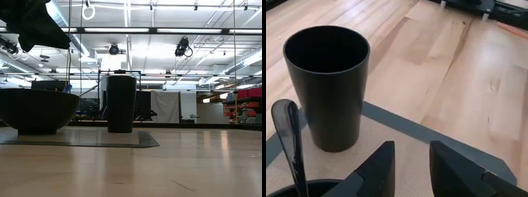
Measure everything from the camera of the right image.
what in-plane offset gets the end effector aligned with the black cup at (328, 86) in the wrist cam view
Use inches. Just the number. Positive means right and up. Answer: [-2.6, +0.1]
How far sideways must you move the gripper to be aligned with the black spoon at (290, 146) in inches? Just the number. Use signs: + is right. Answer: -3.4
Say the depth of the black spoon at (290, 146). Use inches. Just the number. Answer: 7.3
